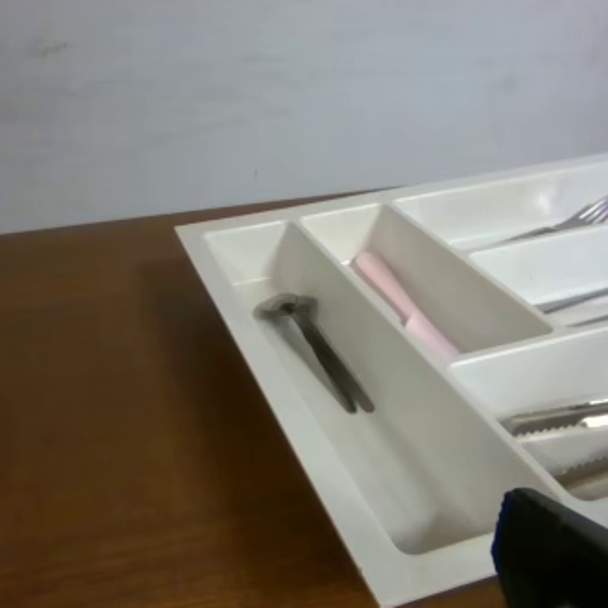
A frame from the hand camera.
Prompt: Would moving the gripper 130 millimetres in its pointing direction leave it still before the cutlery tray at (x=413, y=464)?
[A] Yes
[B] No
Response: [A]

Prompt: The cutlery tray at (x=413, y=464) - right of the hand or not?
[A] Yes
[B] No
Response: [A]

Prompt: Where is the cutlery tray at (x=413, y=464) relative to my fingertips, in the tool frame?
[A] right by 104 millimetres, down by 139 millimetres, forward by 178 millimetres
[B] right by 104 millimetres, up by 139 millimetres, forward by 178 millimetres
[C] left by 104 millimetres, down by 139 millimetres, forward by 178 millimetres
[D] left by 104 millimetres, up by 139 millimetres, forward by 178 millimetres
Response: [A]

